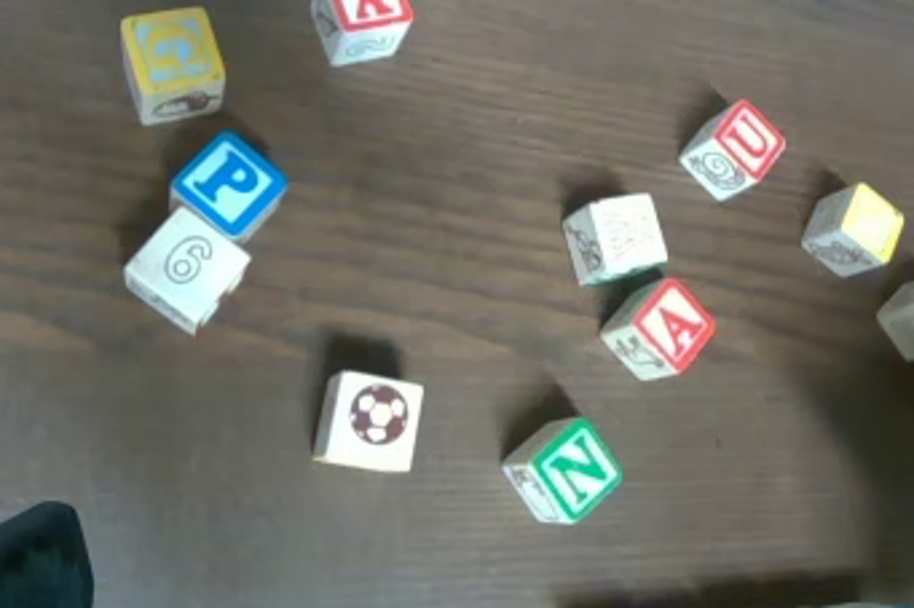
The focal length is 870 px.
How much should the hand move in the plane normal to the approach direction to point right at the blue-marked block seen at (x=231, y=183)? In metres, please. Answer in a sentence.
To line the gripper up with the blue-marked block seen at (x=231, y=183) in its own frame, it should move 0.095 metres left and 0.043 metres down.
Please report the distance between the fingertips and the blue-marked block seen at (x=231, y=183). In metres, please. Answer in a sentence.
The distance separating the blue-marked block seen at (x=231, y=183) from the fingertips is 0.239 metres.
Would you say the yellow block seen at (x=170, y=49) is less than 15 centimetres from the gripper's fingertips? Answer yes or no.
No.
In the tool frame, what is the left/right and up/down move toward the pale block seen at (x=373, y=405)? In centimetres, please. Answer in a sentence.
Aligning the claw with the pale block seen at (x=373, y=405) in the end effector's frame takes 4.5 centimetres left and 11.2 centimetres down.
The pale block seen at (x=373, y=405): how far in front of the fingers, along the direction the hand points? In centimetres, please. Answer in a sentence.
To be level with the pale block seen at (x=373, y=405), the gripper must still advance 17.8 centimetres.
